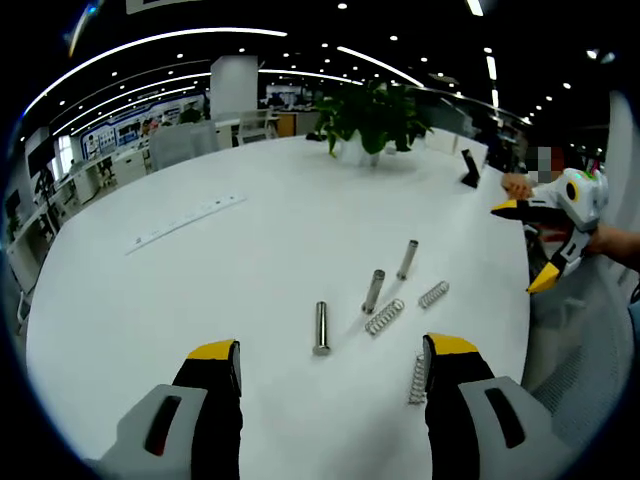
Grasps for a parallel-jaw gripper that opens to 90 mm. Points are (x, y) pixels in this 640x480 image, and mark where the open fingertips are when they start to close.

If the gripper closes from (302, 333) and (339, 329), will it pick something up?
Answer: Yes

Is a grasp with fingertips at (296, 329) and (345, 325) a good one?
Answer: Yes

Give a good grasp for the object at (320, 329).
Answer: [[304, 329], [336, 327]]

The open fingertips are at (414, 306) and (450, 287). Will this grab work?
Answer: Yes

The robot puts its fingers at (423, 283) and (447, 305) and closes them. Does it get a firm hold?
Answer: Yes

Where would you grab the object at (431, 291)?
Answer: [[424, 286], [442, 304]]

